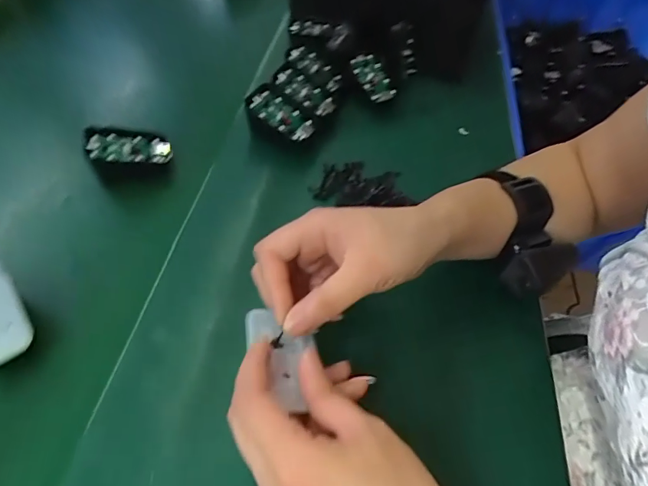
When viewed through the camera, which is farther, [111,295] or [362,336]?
[111,295]

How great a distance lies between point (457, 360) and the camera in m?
0.30

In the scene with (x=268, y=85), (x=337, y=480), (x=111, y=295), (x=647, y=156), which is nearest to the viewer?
(x=337, y=480)

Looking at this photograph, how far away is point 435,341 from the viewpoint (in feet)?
0.99

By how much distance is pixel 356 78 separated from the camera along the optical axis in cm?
46.3

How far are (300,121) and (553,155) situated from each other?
0.23 m

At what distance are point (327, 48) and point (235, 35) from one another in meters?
0.61

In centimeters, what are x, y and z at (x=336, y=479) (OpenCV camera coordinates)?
(0.5, 9.9, 17.7)

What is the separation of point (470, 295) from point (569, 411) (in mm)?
110

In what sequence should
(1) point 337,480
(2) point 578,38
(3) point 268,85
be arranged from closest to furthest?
(1) point 337,480 → (3) point 268,85 → (2) point 578,38

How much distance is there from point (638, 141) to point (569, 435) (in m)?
0.21

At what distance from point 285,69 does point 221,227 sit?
0.587 feet

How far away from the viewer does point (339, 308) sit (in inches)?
9.62

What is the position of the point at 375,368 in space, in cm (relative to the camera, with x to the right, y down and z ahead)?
(3.6, 8.9, 30.2)

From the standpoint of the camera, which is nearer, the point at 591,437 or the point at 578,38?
the point at 591,437

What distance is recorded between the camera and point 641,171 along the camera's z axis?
1.031 feet

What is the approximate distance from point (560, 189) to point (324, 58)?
0.901 ft

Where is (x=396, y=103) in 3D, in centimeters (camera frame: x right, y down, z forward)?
(8.0, -15.4, 46.9)

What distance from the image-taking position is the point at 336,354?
300 millimetres

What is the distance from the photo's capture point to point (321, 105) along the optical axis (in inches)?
17.21

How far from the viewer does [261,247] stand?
0.26 metres

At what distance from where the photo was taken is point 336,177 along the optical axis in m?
0.40

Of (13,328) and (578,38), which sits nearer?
(13,328)
